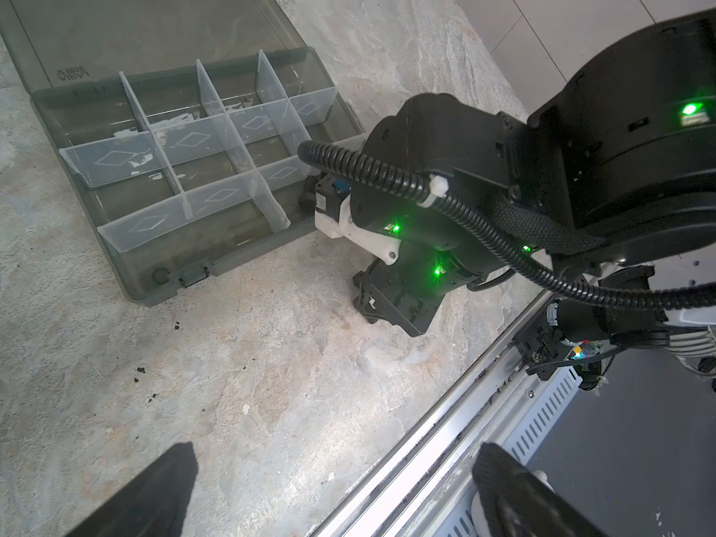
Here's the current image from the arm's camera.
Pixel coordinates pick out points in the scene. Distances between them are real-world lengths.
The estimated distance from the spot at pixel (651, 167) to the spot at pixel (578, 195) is 2.5 cm.
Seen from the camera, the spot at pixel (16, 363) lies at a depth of 22.6 cm.
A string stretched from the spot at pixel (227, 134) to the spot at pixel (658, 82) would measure 32.9 cm.
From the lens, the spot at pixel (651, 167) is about 12.7 cm away.
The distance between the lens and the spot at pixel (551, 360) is 44.1 cm.
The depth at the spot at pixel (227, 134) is 32.1 cm.
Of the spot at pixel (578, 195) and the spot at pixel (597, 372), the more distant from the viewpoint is the spot at pixel (597, 372).
